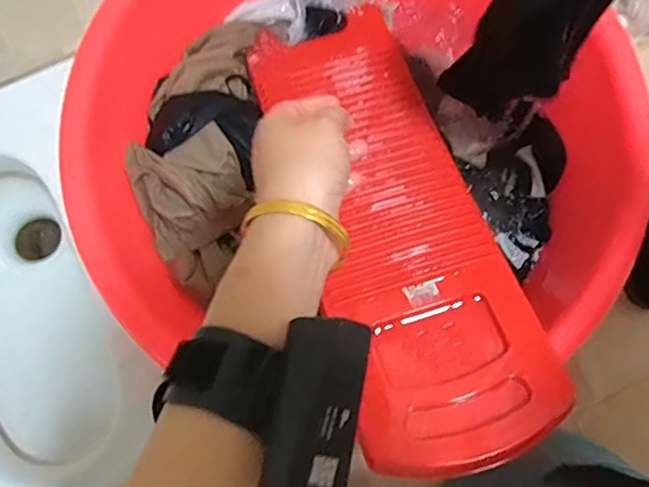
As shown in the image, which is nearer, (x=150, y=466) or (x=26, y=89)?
(x=150, y=466)

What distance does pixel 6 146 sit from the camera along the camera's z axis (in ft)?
2.604

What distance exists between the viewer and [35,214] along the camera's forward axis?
3.288 feet

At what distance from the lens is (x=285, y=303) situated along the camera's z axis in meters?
0.265

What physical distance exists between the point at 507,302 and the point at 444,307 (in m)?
0.060

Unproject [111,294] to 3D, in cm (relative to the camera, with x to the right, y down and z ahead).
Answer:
(-20.0, 4.8, 55.0)

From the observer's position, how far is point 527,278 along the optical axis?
0.691 metres

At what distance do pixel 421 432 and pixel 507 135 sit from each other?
0.380 metres

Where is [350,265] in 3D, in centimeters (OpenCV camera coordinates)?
(2.7, 2.2, 58.2)

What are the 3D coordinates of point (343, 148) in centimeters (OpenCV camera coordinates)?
(1.0, -5.1, 30.9)

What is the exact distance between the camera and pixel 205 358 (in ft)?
0.816

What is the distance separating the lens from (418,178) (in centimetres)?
63.0

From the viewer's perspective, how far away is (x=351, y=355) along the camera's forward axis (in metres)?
0.226

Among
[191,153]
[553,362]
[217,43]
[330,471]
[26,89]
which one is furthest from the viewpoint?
[26,89]

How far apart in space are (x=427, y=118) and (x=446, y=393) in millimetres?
318

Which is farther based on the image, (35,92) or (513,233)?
(35,92)

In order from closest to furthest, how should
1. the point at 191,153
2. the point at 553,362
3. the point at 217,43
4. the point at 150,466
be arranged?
the point at 150,466 → the point at 553,362 → the point at 191,153 → the point at 217,43

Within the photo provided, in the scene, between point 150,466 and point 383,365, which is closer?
point 150,466

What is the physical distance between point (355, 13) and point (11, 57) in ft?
1.567

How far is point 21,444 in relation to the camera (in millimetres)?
801

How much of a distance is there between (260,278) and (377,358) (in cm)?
28.9

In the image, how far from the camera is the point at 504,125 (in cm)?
69.3

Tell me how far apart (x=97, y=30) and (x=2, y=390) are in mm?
523
